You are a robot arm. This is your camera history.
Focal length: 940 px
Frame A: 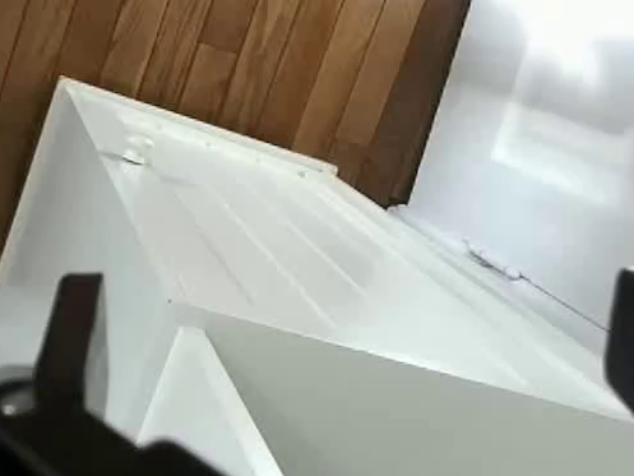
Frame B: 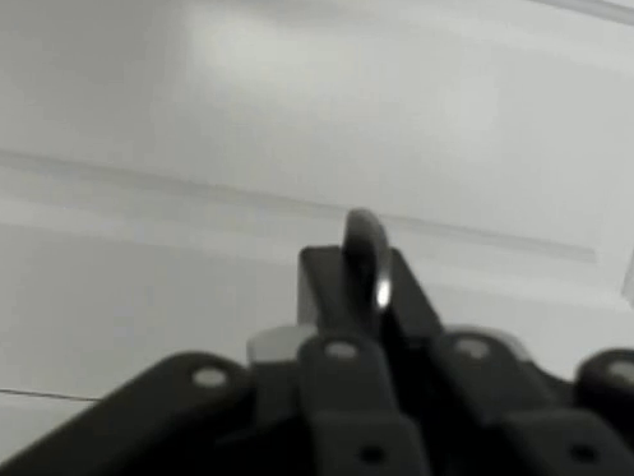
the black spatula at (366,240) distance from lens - 6.5 in
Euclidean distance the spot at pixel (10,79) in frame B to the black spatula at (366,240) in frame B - 17.2 in
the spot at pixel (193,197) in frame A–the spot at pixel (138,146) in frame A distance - 6.7 in
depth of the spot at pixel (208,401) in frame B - 4.6 in
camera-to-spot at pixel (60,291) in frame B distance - 23.1 in
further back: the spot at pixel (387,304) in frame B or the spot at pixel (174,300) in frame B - the spot at pixel (174,300) in frame B
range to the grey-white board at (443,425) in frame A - 19.7 in
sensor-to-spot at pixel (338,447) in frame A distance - 19.1 in
